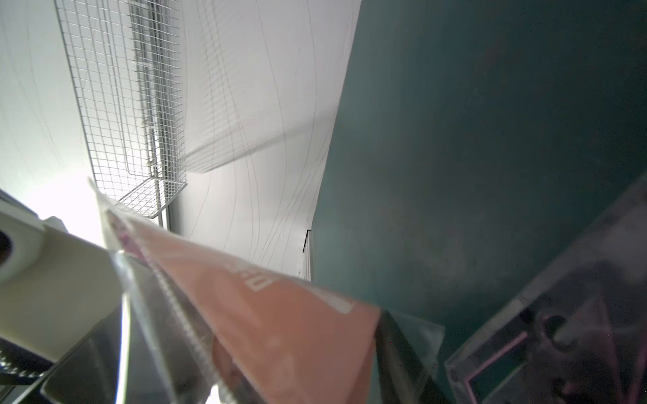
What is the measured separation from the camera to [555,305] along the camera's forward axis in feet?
0.245

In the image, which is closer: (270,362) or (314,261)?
(270,362)

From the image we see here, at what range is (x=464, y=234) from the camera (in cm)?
11.4

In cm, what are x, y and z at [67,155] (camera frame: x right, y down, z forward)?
(-58.6, -9.4, 51.2)

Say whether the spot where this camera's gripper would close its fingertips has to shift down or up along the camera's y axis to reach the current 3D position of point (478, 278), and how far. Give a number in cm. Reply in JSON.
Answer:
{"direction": "up", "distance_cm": 1.7}

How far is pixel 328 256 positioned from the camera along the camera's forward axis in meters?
0.383

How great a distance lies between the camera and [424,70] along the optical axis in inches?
6.77

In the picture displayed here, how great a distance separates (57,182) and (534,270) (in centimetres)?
85.1

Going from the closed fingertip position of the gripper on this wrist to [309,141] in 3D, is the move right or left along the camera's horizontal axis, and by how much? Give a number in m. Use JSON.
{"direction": "left", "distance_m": 0.043}

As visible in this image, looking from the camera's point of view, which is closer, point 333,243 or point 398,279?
point 398,279

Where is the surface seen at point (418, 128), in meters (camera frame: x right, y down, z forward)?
(0.069, -0.050, 0.169)

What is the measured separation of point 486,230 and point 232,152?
21.15 inches

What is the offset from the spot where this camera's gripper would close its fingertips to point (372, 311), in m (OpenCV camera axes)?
(0.013, -0.011, -0.008)

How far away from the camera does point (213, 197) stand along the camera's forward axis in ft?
1.920

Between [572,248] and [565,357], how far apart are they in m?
0.032

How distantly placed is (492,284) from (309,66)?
0.482 meters

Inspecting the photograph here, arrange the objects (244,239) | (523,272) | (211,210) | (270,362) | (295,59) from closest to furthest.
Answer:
(270,362) < (523,272) < (295,59) < (211,210) < (244,239)

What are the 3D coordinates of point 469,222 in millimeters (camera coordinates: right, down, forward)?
(71, 10, 113)

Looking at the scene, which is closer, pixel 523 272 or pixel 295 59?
pixel 523 272

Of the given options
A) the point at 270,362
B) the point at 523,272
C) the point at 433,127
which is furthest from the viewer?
the point at 433,127

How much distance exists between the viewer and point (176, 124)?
495 mm

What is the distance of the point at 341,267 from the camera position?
30.0 cm

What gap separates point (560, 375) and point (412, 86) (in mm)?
179

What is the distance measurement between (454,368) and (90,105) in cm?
68.6

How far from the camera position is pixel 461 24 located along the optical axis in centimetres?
13.9

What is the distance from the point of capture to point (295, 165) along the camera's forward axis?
560 mm

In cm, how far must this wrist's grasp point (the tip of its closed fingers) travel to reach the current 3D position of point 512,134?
10.8
